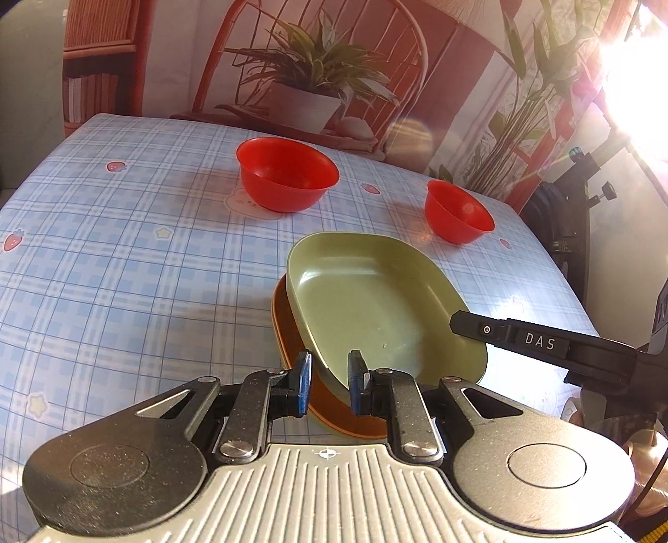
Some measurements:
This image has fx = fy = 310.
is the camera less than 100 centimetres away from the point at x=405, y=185 Yes
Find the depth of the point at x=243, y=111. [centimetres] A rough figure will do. 48
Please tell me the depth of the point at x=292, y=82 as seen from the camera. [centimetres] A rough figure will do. 45
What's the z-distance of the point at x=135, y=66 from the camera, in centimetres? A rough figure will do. 34
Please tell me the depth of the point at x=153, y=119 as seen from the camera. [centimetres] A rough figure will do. 37
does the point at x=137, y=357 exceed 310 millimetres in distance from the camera No
